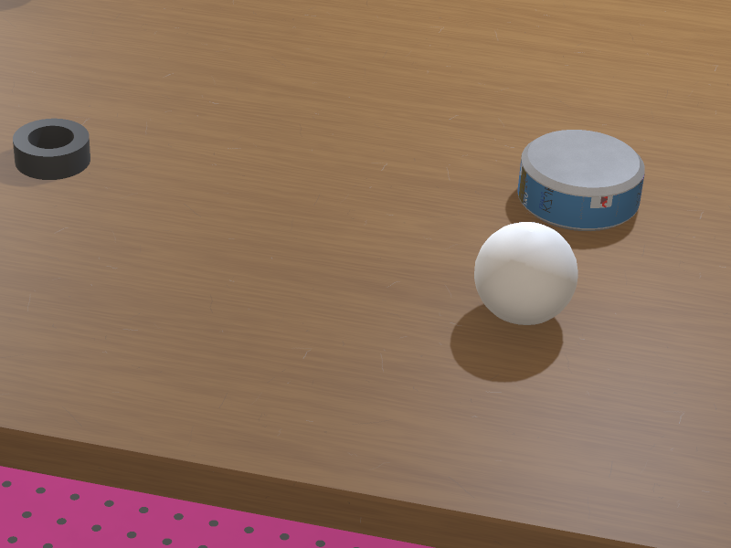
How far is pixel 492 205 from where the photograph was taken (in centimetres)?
113.3

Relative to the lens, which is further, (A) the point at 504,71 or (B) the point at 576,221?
(A) the point at 504,71

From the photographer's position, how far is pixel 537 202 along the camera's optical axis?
111.0 centimetres

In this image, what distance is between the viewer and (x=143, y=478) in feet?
3.007

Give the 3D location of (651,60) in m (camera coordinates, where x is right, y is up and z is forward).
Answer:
(0.231, 0.172, 1.321)

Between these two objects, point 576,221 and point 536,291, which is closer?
point 536,291

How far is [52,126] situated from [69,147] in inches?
1.32

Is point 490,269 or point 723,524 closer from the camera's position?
point 723,524

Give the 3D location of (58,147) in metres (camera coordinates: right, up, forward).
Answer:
(-0.220, 0.091, 1.170)

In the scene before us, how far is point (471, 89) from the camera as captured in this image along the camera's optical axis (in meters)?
1.268

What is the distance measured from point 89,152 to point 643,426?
0.446 meters

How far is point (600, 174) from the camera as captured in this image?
1.105 meters

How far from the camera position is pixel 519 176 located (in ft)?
3.714

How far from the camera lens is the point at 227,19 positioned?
1.349 meters

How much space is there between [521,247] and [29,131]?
38.0cm

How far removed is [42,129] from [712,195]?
476 millimetres

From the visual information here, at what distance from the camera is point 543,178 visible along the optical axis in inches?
43.35
